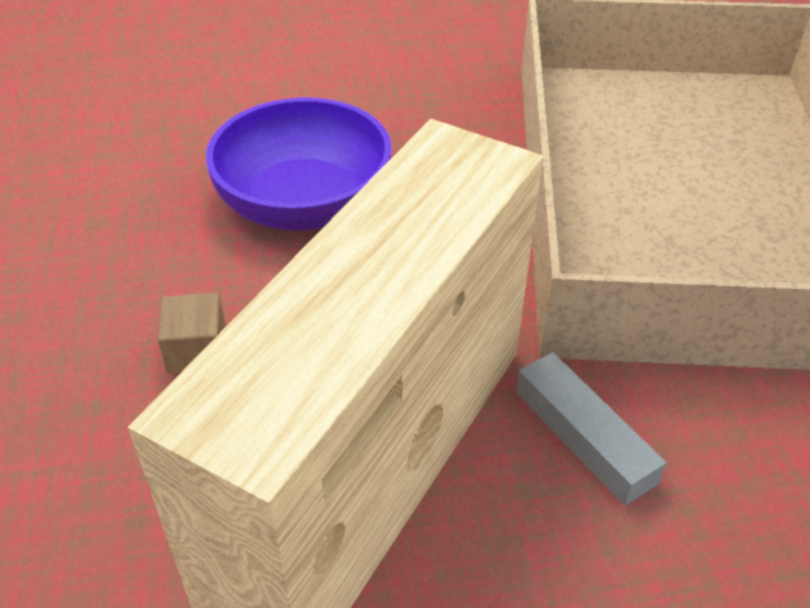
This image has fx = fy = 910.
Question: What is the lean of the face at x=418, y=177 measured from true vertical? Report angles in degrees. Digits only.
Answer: 90

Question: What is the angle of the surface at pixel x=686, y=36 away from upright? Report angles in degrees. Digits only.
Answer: 0

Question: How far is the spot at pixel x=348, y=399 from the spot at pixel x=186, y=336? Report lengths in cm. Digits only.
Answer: 19.6

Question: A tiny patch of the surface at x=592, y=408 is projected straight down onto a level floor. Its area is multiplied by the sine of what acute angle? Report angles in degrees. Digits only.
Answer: 90

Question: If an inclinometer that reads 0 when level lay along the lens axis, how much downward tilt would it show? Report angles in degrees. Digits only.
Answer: 45

